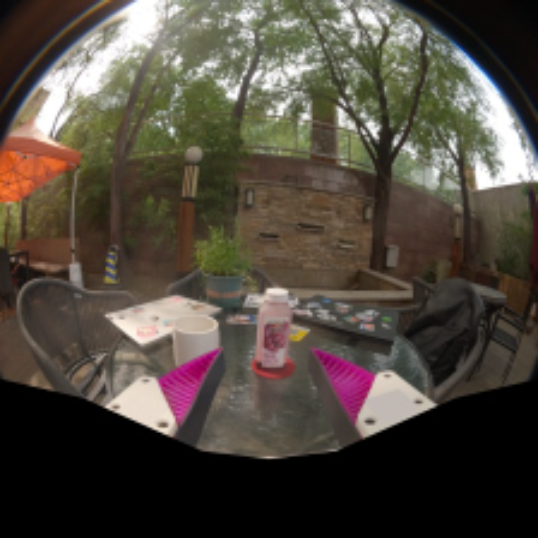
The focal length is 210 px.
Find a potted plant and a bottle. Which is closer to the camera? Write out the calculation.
Potted plant: at (222, 260), depth: about 68.1 cm
Bottle: at (275, 315), depth: about 36.2 cm
Compare the depths: 36.2 < 68.1
Closer to the camera: bottle
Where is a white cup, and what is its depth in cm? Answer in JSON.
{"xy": [193, 337], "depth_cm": 32.6}
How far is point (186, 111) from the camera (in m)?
2.433
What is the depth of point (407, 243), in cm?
379.4
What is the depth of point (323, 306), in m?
0.728
